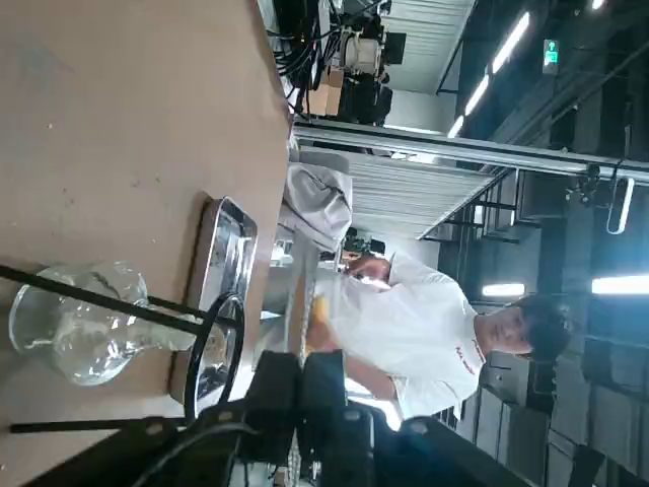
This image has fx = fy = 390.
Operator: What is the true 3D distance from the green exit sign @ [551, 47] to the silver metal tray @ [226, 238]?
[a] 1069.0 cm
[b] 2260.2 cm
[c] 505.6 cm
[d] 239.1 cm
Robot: c
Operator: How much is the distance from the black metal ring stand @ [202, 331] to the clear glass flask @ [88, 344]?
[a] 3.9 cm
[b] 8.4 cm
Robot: b
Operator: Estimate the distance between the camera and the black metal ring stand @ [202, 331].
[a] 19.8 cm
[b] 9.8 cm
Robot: a
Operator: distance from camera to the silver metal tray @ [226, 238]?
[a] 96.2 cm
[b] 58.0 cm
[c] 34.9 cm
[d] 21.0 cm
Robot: b
